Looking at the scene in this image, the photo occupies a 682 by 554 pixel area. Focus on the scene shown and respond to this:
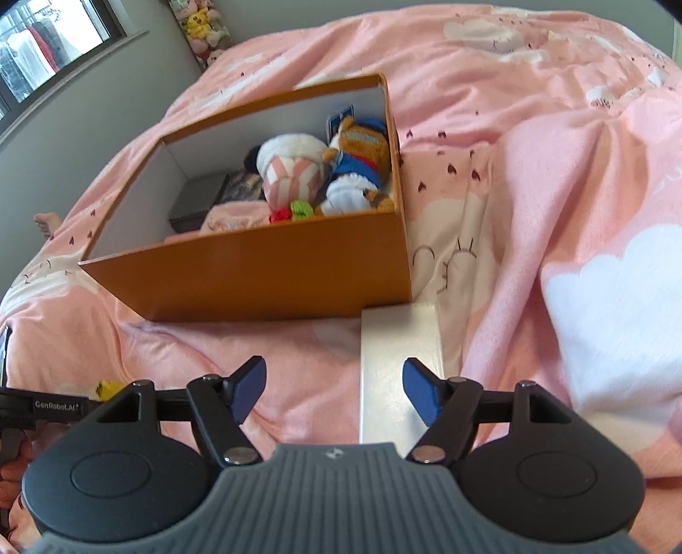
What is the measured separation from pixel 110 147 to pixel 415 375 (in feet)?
5.74

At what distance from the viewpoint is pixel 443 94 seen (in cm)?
35.5

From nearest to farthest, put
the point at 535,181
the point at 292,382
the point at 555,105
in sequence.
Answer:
the point at 535,181 < the point at 292,382 < the point at 555,105

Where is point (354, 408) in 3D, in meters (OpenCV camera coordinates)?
(0.015, 0.089, 0.227)

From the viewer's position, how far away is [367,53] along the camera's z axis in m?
0.42

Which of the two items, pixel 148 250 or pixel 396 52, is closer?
pixel 148 250

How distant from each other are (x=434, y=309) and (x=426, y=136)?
0.782ft

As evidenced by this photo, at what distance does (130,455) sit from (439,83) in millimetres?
474

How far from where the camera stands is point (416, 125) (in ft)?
1.24

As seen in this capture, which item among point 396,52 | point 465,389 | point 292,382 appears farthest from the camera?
point 396,52

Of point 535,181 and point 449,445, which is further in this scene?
point 535,181

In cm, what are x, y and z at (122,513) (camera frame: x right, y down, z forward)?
(-3.6, 3.8, 3.4)

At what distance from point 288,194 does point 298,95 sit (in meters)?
0.12

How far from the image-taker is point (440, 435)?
6.4 cm

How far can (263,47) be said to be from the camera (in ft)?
2.54

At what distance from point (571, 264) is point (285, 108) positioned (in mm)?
317

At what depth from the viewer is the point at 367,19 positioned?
0.42 m

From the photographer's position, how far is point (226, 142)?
0.36 meters

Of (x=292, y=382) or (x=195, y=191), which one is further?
(x=195, y=191)

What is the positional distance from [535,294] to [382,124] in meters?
0.24

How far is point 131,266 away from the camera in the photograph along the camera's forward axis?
22.5 centimetres

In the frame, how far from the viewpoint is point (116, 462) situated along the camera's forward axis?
4.6cm

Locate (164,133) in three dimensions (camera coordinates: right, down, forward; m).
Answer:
(-0.323, -0.294, 0.493)
